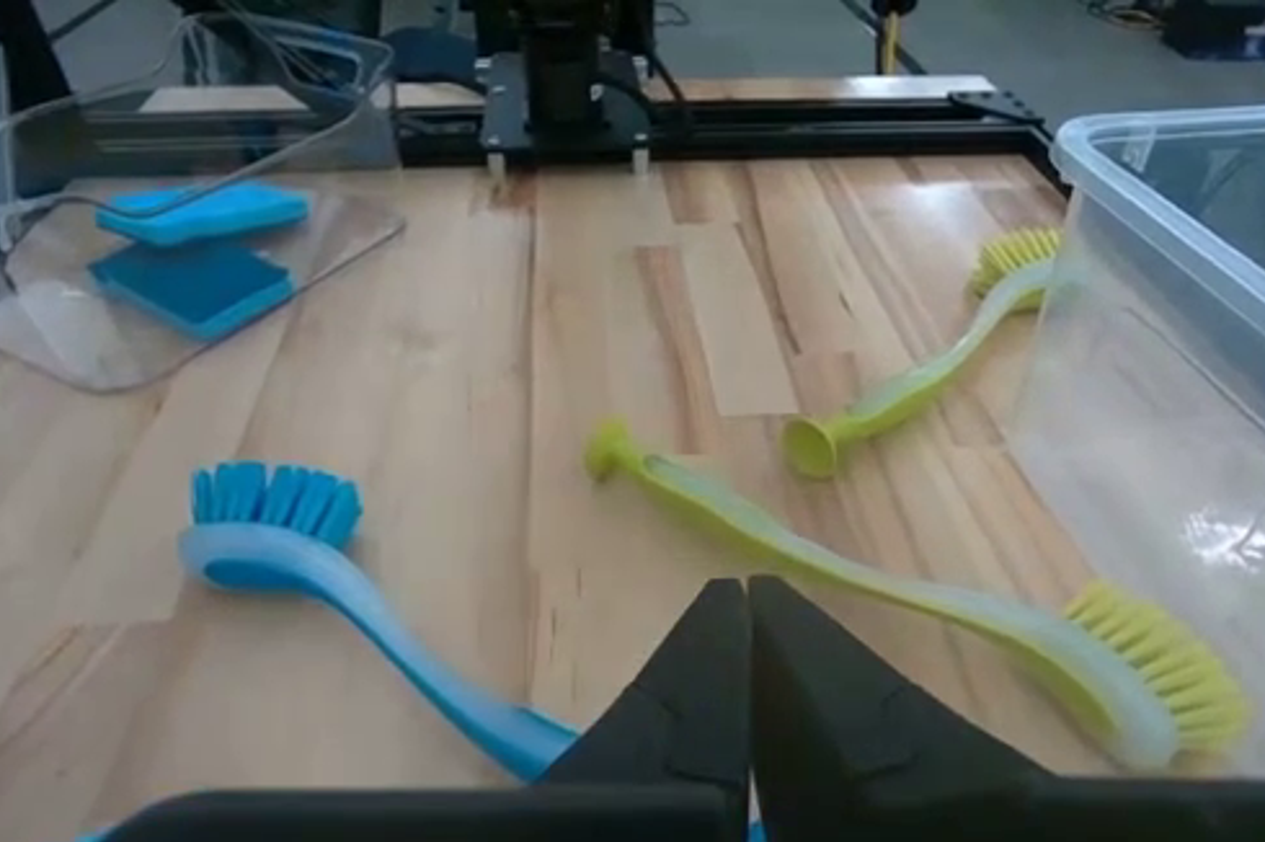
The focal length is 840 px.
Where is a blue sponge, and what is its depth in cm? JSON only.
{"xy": [205, 285], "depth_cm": 47.2}
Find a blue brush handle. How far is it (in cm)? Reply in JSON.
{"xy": [251, 556], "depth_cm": 31.4}
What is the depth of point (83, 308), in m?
0.474
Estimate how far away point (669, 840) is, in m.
0.034
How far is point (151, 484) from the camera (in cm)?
37.6
